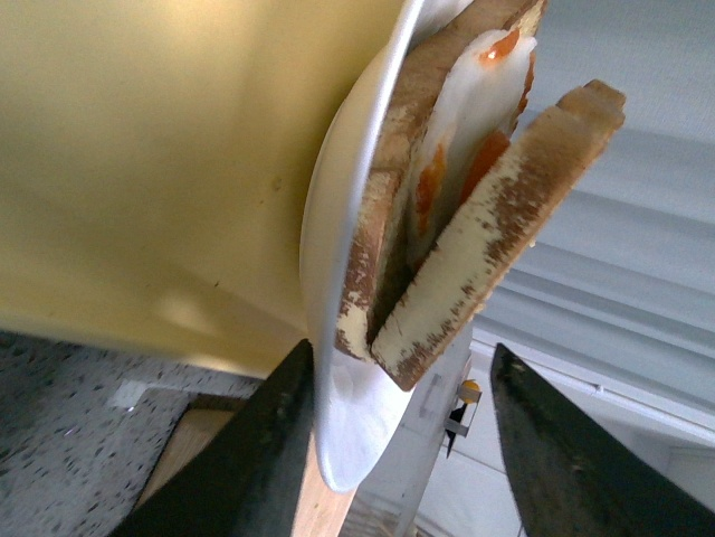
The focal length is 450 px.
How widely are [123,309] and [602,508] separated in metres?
0.087

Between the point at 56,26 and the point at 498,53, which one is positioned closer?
the point at 56,26

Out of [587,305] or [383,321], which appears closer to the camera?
[383,321]

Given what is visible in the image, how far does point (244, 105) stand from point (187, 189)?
0.084 feet

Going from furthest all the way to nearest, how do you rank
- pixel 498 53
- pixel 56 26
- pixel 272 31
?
pixel 498 53
pixel 272 31
pixel 56 26

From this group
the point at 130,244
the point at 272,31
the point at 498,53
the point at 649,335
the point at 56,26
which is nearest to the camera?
the point at 56,26

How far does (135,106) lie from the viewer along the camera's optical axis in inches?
3.09

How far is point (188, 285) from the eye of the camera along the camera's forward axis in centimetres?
10.6

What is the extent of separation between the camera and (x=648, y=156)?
0.377 meters

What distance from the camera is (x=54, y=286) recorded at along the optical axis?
7.0cm

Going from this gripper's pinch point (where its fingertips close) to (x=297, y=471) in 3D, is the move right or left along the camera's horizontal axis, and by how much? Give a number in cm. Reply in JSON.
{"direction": "left", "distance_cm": 2.0}

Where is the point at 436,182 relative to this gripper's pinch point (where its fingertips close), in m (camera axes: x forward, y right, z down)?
(0.011, 0.011, -0.045)

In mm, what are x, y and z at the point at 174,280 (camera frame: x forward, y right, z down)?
(101, -41, 1)

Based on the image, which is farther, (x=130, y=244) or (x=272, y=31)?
(x=272, y=31)

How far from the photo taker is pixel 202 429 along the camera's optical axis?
5.05 inches

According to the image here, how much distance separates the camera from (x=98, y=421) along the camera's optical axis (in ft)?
0.333

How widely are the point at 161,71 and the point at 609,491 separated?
0.100 meters

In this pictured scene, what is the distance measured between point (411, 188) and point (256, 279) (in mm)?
53

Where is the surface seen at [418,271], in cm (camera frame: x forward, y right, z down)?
(11.3, 1.5, -0.1)

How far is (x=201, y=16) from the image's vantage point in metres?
0.086

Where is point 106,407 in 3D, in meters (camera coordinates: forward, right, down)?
(0.102, -0.058, 0.031)

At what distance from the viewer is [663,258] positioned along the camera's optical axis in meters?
0.527

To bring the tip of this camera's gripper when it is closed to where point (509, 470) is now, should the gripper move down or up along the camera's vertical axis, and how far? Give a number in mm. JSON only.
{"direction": "down", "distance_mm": 18}

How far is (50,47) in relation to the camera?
6.3 cm

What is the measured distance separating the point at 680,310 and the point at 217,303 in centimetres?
71.2

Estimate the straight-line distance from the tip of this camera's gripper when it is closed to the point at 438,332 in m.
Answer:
0.016

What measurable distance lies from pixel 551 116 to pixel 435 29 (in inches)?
2.54
